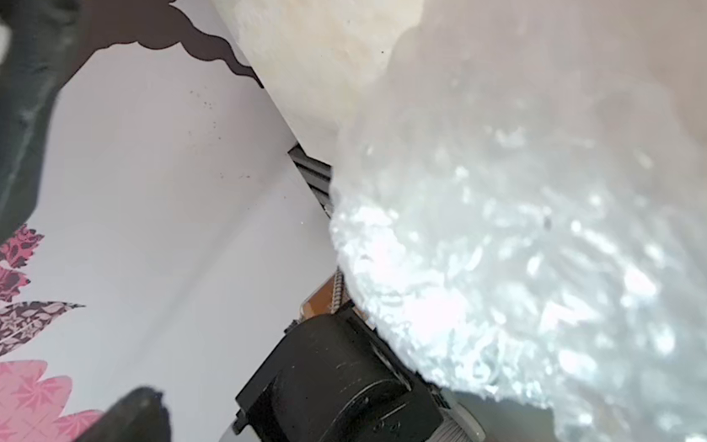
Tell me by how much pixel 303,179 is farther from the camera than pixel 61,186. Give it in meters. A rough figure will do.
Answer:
0.10 m
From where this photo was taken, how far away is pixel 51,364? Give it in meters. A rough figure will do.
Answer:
0.63 m
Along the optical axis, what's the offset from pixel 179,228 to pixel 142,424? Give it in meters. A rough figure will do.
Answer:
-0.54 m
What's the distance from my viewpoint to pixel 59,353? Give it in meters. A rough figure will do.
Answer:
0.63 m
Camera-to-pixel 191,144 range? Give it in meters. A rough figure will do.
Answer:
0.63 m
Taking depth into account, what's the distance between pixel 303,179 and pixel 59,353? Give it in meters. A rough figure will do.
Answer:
0.27 m
